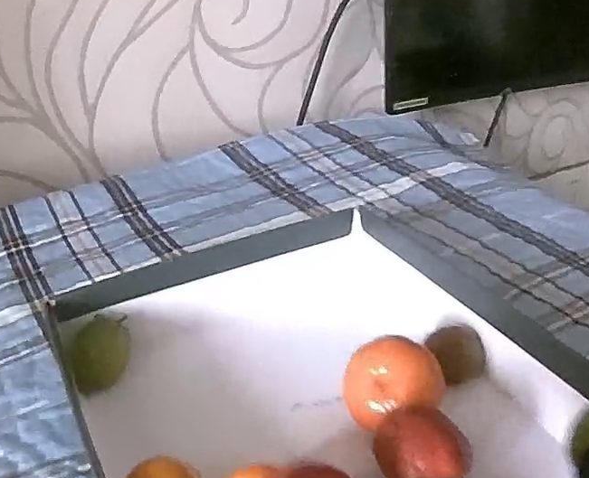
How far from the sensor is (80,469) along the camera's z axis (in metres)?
0.261

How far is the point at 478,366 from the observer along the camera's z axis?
0.283 meters

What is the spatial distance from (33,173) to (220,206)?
0.788ft

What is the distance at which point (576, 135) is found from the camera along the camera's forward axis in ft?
3.181

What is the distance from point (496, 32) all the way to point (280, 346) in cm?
53.8

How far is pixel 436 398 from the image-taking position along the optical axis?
0.249 m

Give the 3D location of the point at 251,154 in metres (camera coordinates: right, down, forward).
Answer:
(-0.034, -0.068, 0.537)

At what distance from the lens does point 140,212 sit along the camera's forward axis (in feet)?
1.537

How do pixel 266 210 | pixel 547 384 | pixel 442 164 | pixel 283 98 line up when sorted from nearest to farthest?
pixel 547 384 → pixel 266 210 → pixel 442 164 → pixel 283 98

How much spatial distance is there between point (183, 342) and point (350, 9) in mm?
499

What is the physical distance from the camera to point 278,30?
0.677 meters

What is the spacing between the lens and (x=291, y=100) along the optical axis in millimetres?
717

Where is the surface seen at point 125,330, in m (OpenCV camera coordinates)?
(-0.081, 0.042, 0.314)

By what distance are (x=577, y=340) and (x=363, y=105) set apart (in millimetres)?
495

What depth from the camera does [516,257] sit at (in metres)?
0.392

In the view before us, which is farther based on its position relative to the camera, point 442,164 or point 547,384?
point 442,164

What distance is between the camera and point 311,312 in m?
0.339

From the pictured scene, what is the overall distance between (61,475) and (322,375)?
0.123 metres

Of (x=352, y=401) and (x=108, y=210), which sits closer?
(x=352, y=401)

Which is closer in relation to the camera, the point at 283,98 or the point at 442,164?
the point at 442,164

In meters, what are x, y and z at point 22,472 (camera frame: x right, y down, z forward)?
(-0.117, 0.095, 0.258)

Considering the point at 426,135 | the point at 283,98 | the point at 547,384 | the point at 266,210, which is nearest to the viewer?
the point at 547,384

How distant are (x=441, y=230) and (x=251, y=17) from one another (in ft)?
1.145
